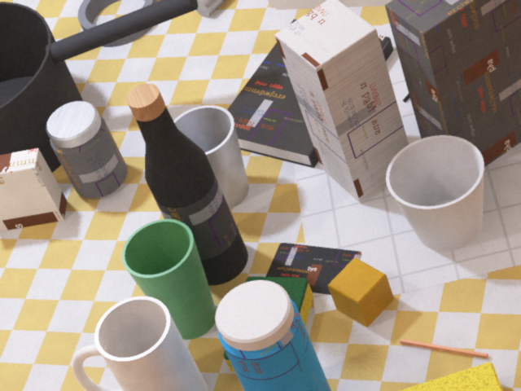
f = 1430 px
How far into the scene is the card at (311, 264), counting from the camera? Roughly 1.37 m.
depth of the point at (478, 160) Roughly 1.31 m.
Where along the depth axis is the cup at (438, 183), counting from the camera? Roughly 1.36 m.
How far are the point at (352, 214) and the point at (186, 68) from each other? Roughly 0.32 m.
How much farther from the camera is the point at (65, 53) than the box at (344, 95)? Roughly 0.20 m.
